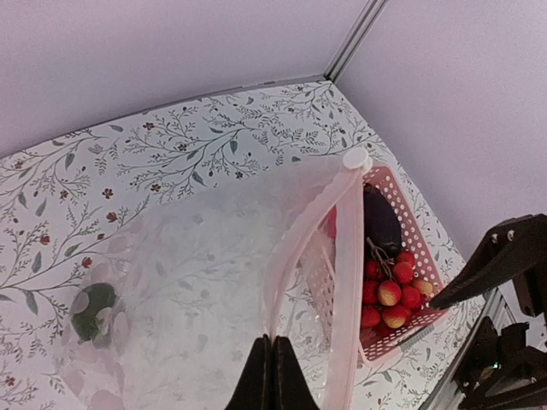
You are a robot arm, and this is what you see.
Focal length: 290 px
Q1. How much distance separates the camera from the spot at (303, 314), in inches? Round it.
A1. 16 inches

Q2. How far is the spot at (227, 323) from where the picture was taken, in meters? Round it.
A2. 0.36 meters

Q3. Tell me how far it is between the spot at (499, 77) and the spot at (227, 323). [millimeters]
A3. 671 millimeters

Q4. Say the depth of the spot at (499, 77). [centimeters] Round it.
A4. 43 centimeters

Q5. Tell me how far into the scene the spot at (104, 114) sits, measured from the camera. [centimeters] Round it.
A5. 44 centimeters

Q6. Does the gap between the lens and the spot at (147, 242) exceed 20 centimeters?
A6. yes

